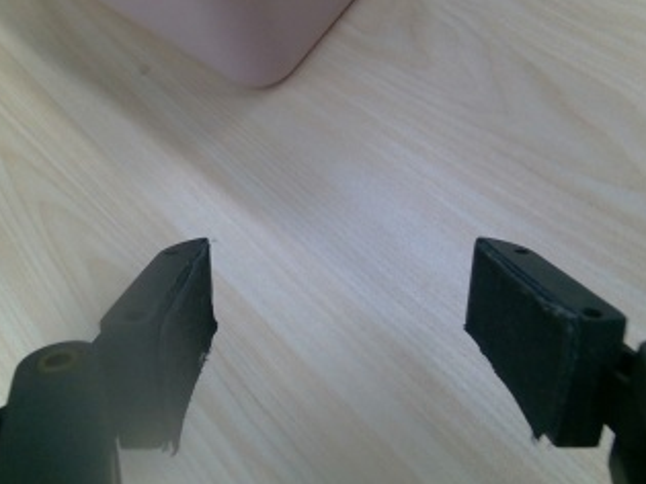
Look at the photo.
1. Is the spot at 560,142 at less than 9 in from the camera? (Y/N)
Y
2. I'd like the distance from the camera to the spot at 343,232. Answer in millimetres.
179 mm
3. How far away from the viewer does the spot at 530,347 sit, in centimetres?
8.0 cm
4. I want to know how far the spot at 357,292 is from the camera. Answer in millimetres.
172 mm
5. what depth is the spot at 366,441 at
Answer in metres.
0.156 m
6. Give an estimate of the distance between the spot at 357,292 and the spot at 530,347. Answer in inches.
3.7 in
